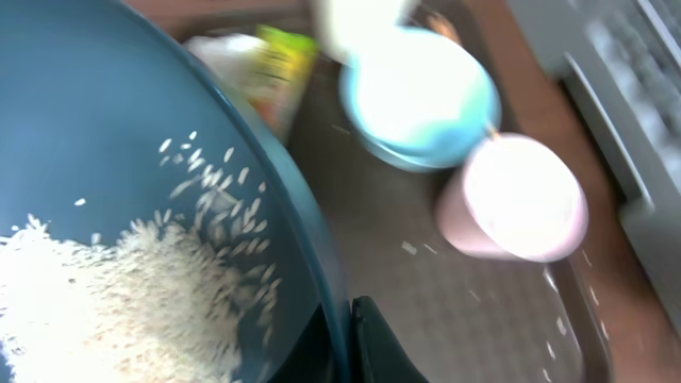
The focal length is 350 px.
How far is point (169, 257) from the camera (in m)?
0.129
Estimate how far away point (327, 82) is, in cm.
32.3
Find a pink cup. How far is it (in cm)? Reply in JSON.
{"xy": [512, 213], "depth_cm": 22.2}
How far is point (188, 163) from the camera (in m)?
0.118
